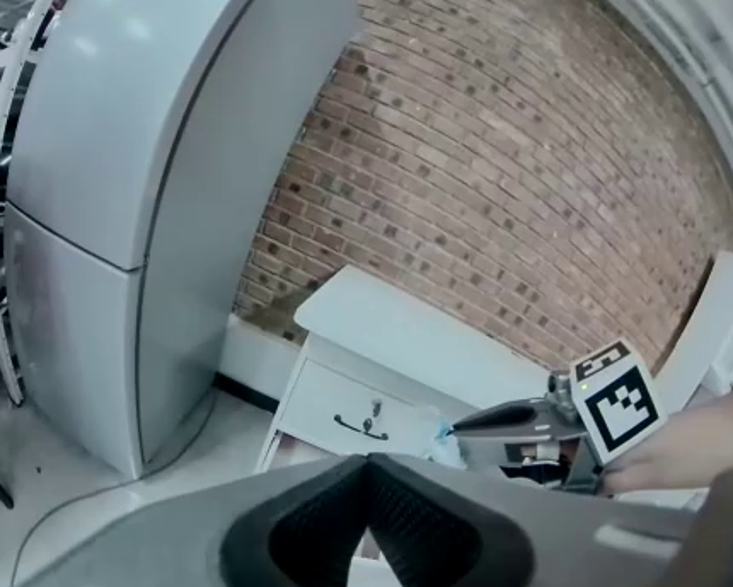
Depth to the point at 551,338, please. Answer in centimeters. 99.5
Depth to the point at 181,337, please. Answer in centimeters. 61.4
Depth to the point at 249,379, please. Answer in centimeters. 101.9
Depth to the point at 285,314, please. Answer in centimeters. 100.2
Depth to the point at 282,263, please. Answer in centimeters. 95.5
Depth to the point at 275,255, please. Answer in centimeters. 94.8
